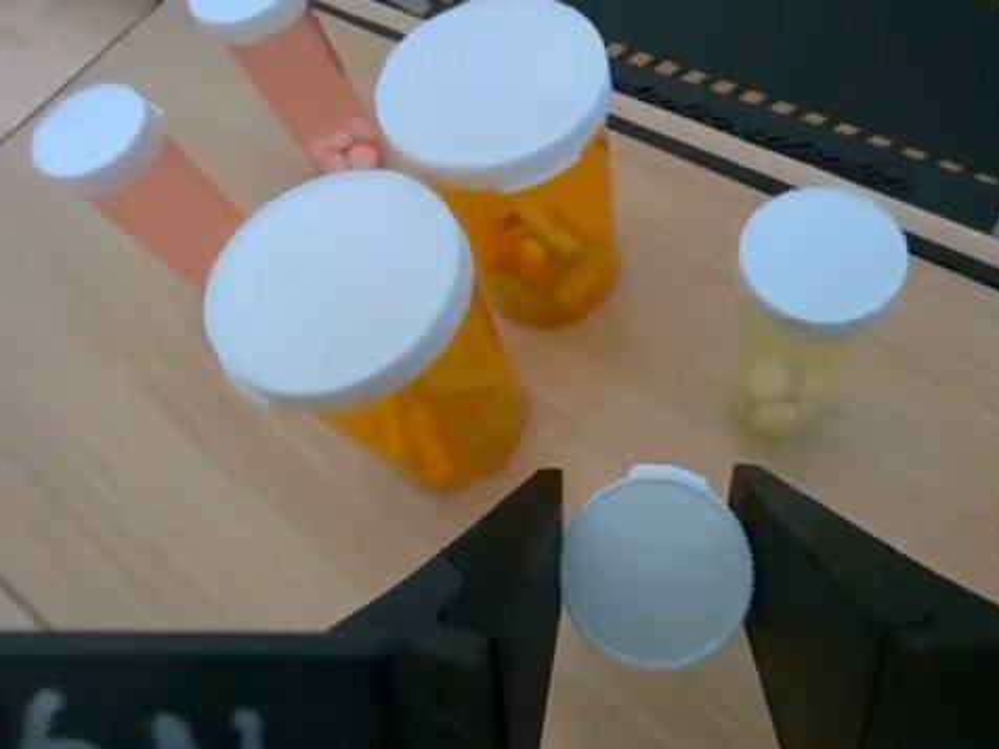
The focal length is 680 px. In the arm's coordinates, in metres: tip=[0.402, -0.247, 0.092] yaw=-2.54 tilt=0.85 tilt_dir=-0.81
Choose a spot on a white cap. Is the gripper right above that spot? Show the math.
White cap: at (657, 559)
Going straight down, the gripper lands at: (645, 496)
Error right in the image ≈ 0.003 m
Error up in the image ≈ -0.014 m
Image right, in the arm's axes = (cos(yaw), sin(yaw)) = (cos(-2.54), sin(-2.54)) = (-0.824, -0.566)
Image up, in the arm's axes = (-sin(yaw), cos(yaw)) = (0.566, -0.824)
Move = error right · image right + error up · image up = 0.003 · (-0.824, -0.566) + (-0.014) · (0.566, -0.824) = (-0.010, 0.010) m
Goal = tip + move = (0.402, -0.247) + (-0.010, 0.010) = (0.392, -0.237) m
Length of the move = √((-0.010)² + 0.010²) = 0.014 m
Lined up (within 0.02 m)? 0.014 < 0.02, so yes
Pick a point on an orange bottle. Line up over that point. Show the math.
Orange bottle: at (105, 150)
Going straight down, the gripper lands at: (645, 496)
Error right in the image ≈ -0.107 m
Error up in the image ≈ 0.074 m
Image right, in the arm's axes = (cos(yaw), sin(yaw)) = (cos(-2.54), sin(-2.54)) = (-0.824, -0.566)
Image up, in the arm's axes = (-sin(yaw), cos(yaw)) = (0.566, -0.824)
Move = error right · image right + error up · image up = -0.107 · (-0.824, -0.566) + 0.074 · (0.566, -0.824) = (0.130, 0.000) m
Goal = tip + move = (0.402, -0.247) + (0.130, 0.000) = (0.532, -0.247) m
Length of the move = √(0.130² + 0.000²) = 0.130 m
Lined up already (within 0.02 m)? 0.130 ≥ 0.02, so no
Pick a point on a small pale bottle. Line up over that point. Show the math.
Small pale bottle: at (825, 261)
Going straight down, the gripper lands at: (645, 496)
Error right in the image ≈ 0.031 m
Error up in the image ≈ 0.032 m
Image right, in the arm's axes = (cos(yaw), sin(yaw)) = (cos(-2.54), sin(-2.54)) = (-0.824, -0.566)
Image up, in the arm's axes = (-sin(yaw), cos(yaw)) = (0.566, -0.824)
Move = error right · image right + error up · image up = 0.031 · (-0.824, -0.566) + 0.032 · (0.566, -0.824) = (-0.007, -0.044) m
Goal = tip + move = (0.402, -0.247) + (-0.007, -0.044) = (0.395, -0.291) m
Length of the move = √((-0.007)² + (-0.044)²) = 0.045 m
Lined up already (within 0.02 m)? 0.045 ≥ 0.02, so no
